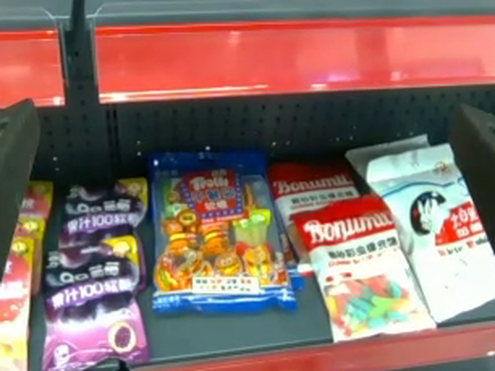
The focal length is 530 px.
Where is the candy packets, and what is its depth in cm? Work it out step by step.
Pixel: (209, 234)
Opposite edges: (154, 233), (282, 230)
Size in the image = √((282 - 154)² + (233 - 230)²) = 128 px
Physical size ≈ 15.9 cm
Distance from the camera = focal length · physical size / size in the image = 530 · 15.9 / 128 = 65.8 cm
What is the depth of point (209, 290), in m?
0.590
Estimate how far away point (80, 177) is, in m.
0.746
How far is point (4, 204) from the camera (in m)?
0.104
